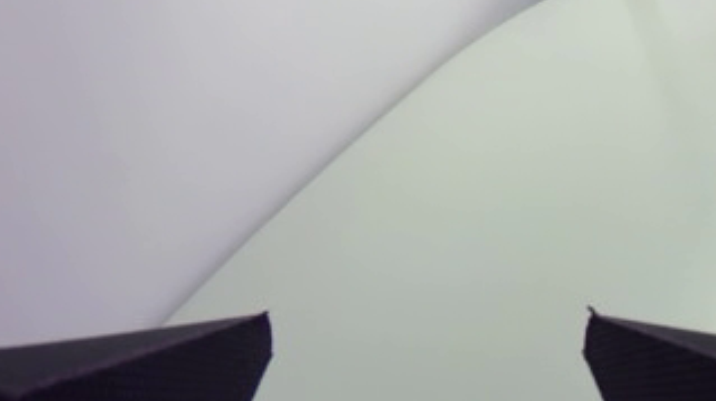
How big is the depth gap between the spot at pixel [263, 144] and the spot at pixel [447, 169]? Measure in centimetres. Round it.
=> 20
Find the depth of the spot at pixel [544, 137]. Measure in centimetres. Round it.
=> 49
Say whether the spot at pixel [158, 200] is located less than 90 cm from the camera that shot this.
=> yes
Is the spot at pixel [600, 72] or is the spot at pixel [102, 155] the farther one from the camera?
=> spot at pixel [102, 155]
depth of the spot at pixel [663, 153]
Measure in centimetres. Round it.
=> 36
